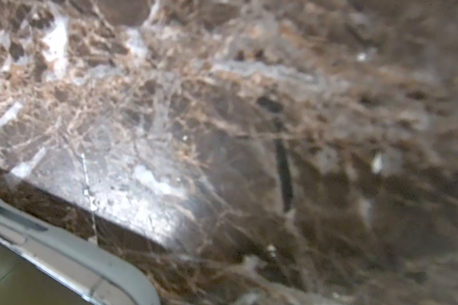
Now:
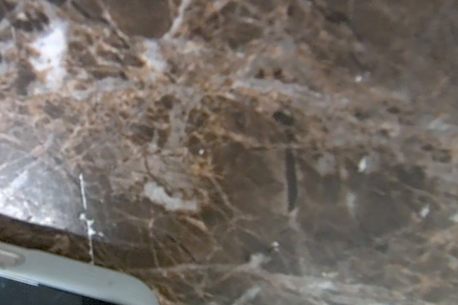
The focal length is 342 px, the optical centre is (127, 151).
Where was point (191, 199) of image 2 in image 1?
[178, 186]
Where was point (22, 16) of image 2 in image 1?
[36, 16]
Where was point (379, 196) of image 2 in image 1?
[405, 208]
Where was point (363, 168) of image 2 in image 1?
[378, 168]
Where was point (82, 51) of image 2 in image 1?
[78, 42]
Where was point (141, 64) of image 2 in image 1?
[126, 52]
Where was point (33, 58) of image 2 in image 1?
[44, 51]
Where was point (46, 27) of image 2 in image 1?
[52, 23]
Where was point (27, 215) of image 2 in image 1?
[45, 186]
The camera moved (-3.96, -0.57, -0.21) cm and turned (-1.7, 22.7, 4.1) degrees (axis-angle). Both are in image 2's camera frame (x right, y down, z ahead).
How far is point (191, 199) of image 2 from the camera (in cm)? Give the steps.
In image 1: (178, 186)
Lens distortion: small
Corrected for the turn = (178, 186) rotated by (1.7, -22.7, -4.1) degrees = (43, 177)
Shift in x = 43 - 191 = -148 px
Pixels from centre = 43 - 127 = -84 px
Depth = (focal length * move right - pixels from centre * move ahead) / shift = (342 * (-3.96) - (-84) * (-0.21)) / (-148) = (-1354.32 - 17.64) / (-148) = -1371.96 / (-148) = 9.3 cm
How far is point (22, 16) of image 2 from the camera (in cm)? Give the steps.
In image 1: (36, 16)
Lens distortion: small, but non-square pixels can throw off triangulation
Estimated depth: about 8.1 cm
